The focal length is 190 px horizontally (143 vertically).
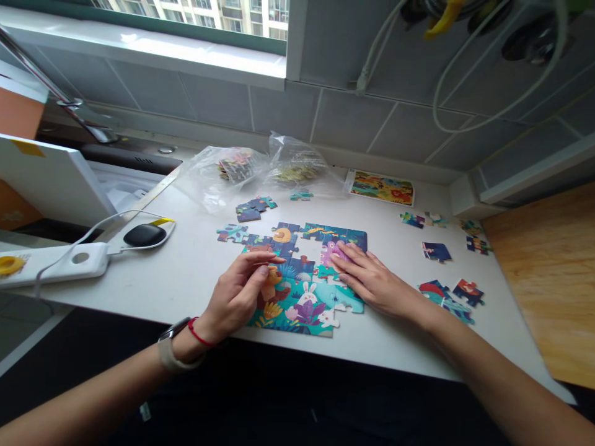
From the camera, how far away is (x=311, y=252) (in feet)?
1.213

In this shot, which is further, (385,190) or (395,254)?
(385,190)

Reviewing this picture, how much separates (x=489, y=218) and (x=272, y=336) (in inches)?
21.99

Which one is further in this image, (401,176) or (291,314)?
(401,176)

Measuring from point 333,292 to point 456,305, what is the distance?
21.3 cm

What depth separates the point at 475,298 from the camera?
0.345 meters

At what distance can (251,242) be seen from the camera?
0.371m

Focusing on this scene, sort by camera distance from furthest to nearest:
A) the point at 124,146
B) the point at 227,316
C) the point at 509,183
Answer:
the point at 124,146 → the point at 509,183 → the point at 227,316

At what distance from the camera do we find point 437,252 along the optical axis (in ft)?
1.279

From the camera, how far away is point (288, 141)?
389mm

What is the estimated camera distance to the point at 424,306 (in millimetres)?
260

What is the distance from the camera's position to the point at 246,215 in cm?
40.2

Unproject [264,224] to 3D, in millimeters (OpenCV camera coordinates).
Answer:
(-66, 4, 396)

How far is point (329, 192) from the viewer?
45.5 centimetres

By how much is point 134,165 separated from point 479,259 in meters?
0.906

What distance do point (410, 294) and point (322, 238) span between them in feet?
0.601

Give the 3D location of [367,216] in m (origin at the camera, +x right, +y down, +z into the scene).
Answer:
(0.159, -0.022, 0.436)

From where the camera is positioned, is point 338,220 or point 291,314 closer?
point 291,314

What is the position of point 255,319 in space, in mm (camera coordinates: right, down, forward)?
(-62, 188, 294)

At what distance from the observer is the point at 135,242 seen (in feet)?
1.108

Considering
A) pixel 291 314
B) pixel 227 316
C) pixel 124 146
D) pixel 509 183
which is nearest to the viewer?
pixel 227 316

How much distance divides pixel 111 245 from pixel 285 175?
0.362m

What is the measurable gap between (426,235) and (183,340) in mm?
474
